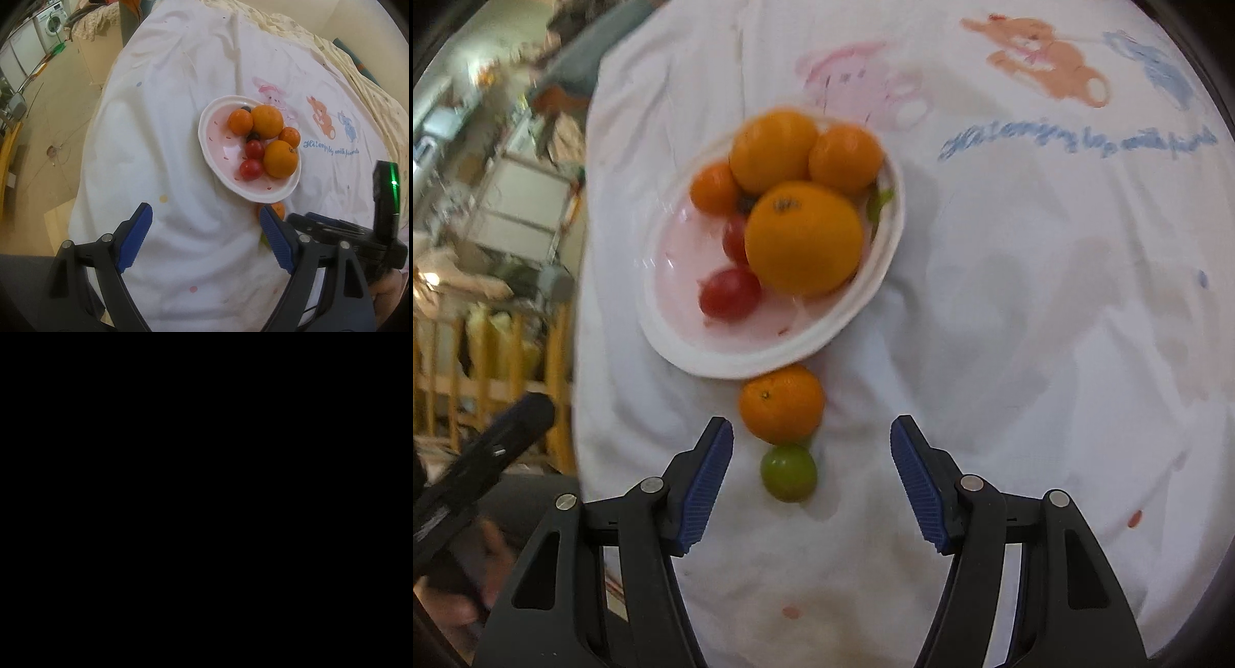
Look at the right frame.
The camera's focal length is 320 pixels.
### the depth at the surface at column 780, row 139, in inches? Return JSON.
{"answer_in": 6.2}

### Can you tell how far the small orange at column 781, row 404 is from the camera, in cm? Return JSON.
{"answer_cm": 14.8}

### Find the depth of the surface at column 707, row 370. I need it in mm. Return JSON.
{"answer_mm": 171}

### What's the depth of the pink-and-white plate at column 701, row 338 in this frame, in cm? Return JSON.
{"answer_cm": 19.5}

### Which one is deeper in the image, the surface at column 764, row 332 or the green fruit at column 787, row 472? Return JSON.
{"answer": "surface at column 764, row 332"}

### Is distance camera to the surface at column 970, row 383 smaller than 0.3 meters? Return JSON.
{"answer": true}

